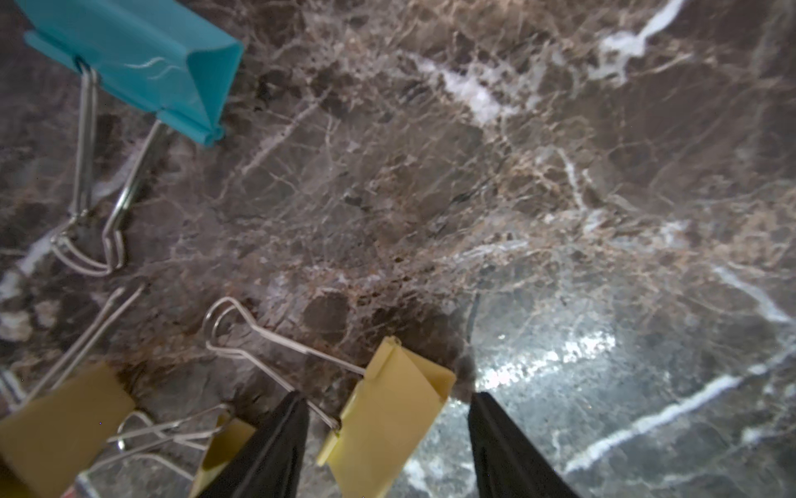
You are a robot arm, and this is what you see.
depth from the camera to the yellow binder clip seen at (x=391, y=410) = 8.9 centimetres.
